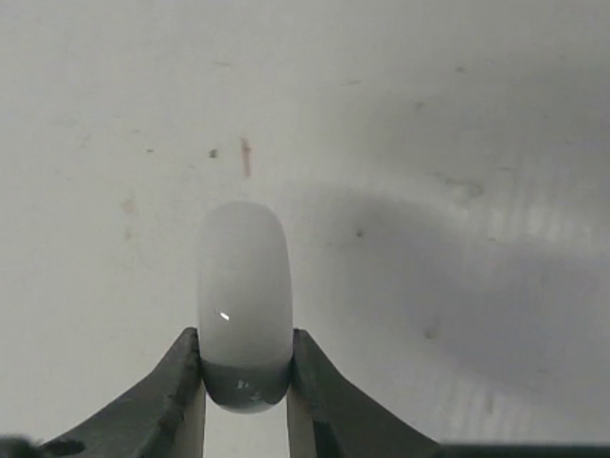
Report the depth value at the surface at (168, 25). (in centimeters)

I'd say 24.5 centimeters.

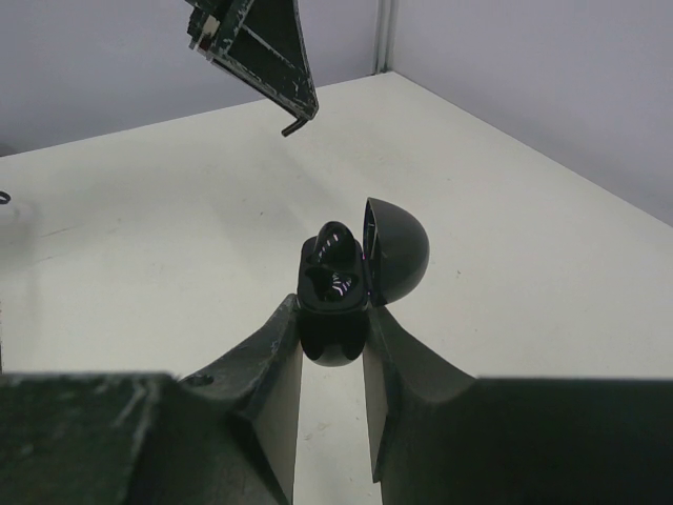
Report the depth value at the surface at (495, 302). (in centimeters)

I'd say 40.6 centimeters.

